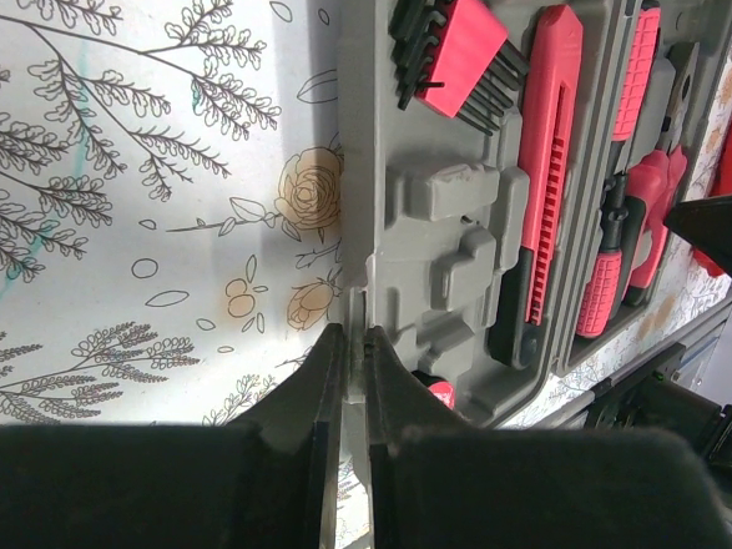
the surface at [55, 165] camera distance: 4.1 inches.
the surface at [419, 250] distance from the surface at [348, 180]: 1.7 inches.
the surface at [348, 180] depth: 5.6 inches.
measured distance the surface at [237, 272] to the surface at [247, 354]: 1.2 inches.
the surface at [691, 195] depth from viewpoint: 14.9 inches.
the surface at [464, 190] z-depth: 6.3 inches.
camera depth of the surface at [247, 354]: 6.1 inches.
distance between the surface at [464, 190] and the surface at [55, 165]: 4.5 inches.
